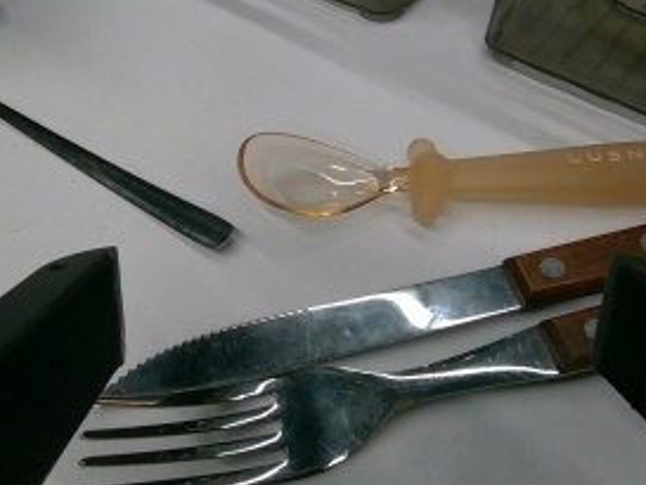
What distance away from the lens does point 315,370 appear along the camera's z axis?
0.406ft

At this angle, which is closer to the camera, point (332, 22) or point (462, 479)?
point (462, 479)

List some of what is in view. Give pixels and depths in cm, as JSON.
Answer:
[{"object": "amber plastic spoon", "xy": [467, 176], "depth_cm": 15.0}, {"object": "knife", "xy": [360, 332], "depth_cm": 12.9}, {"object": "fork", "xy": [278, 410], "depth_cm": 11.9}]

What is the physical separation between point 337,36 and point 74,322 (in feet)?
0.56

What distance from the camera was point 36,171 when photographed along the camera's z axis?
0.549 feet

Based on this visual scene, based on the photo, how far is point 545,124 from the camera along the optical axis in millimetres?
171

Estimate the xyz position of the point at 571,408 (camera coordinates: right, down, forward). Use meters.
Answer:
(0.056, 0.037, 0.119)

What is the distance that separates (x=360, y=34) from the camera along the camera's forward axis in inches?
7.97

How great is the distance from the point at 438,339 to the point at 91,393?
0.278 feet

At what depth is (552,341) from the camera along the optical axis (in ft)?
0.40

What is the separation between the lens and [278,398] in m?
0.12

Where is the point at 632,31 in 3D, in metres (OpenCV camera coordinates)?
(0.092, -0.063, 0.153)

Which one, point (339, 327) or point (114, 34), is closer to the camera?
point (339, 327)

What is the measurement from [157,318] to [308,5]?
149mm

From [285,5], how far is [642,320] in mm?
188

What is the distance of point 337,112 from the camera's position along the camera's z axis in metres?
0.18

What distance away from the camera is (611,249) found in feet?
0.44

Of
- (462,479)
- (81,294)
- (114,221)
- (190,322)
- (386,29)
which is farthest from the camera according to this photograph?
(386,29)
